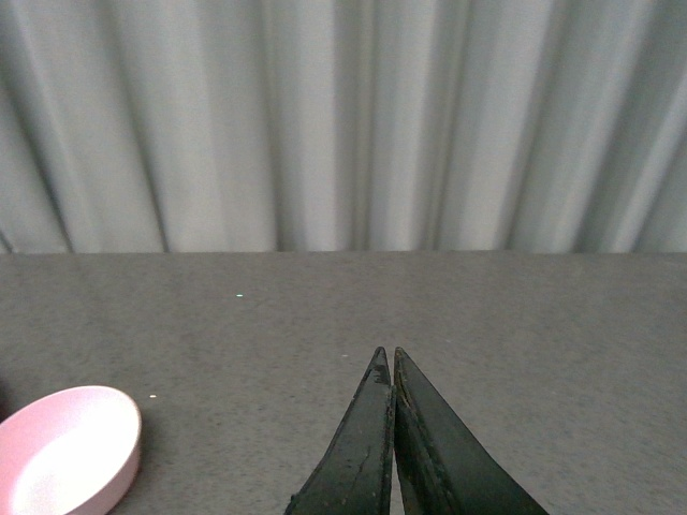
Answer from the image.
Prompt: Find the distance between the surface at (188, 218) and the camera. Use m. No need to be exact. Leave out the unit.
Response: 0.64

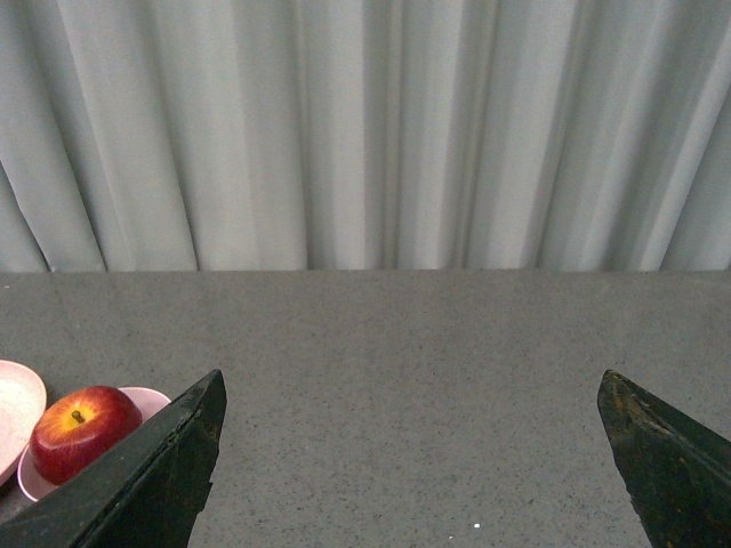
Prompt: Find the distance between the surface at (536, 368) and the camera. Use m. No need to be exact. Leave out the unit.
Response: 0.53

